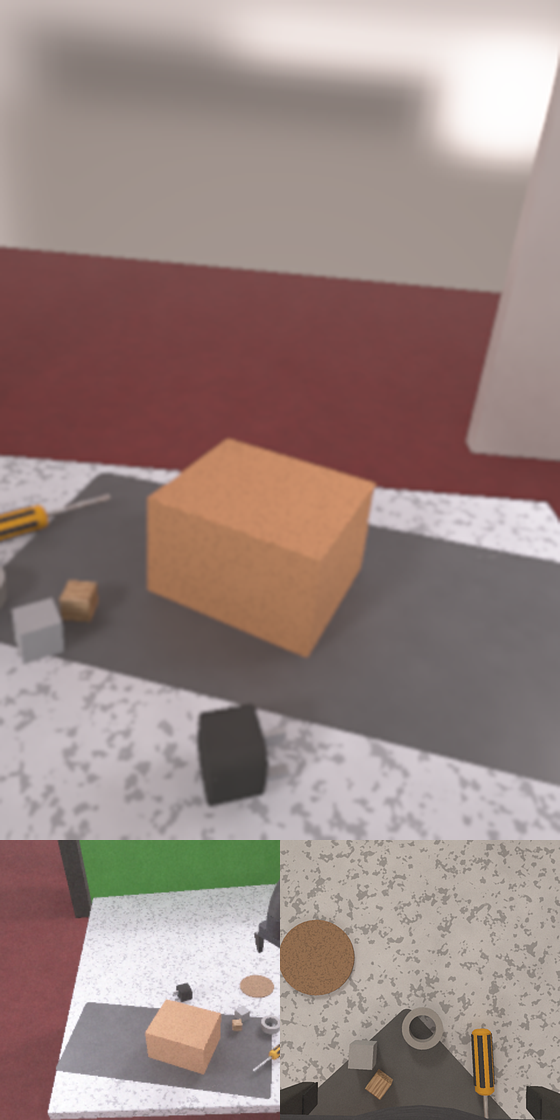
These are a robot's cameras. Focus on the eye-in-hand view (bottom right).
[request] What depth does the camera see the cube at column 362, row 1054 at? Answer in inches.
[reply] 12.6 in
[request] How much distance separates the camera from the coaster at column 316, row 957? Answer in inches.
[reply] 13.7 in
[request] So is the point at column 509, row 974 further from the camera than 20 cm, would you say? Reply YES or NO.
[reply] YES
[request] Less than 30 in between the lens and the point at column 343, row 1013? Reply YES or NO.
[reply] YES
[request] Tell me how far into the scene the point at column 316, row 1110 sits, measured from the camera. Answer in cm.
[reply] 34.7 cm
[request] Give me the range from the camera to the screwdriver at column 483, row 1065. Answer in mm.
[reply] 323 mm
